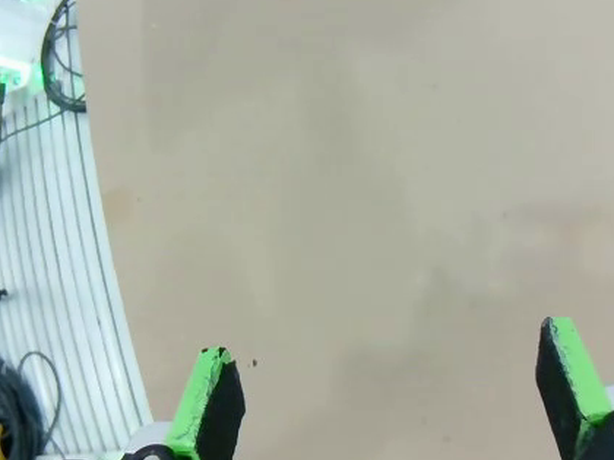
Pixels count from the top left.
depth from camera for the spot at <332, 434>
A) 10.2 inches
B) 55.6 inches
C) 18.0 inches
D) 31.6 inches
C
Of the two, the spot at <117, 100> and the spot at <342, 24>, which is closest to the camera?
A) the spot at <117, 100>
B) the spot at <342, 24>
B
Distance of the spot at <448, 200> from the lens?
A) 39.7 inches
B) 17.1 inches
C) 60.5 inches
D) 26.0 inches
B
